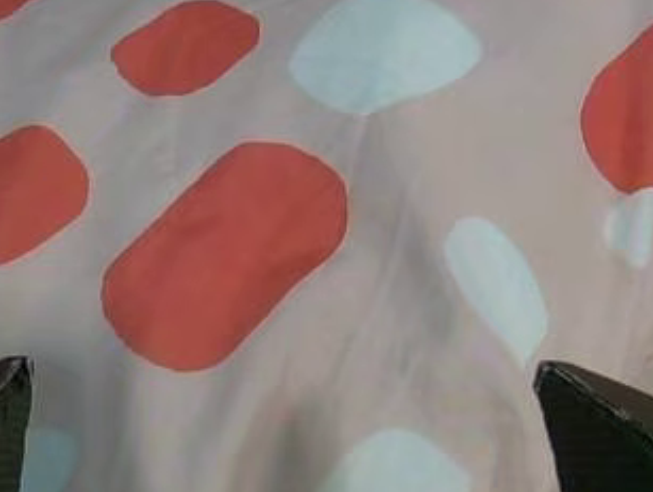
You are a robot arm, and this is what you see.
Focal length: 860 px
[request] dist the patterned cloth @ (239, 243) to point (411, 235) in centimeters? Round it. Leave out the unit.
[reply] 5
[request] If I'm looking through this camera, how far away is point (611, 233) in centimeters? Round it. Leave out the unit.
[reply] 26
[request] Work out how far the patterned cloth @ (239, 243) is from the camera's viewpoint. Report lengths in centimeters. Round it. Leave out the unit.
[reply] 23
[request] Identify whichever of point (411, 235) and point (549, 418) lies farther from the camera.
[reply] point (411, 235)
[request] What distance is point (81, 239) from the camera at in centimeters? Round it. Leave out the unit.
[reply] 23
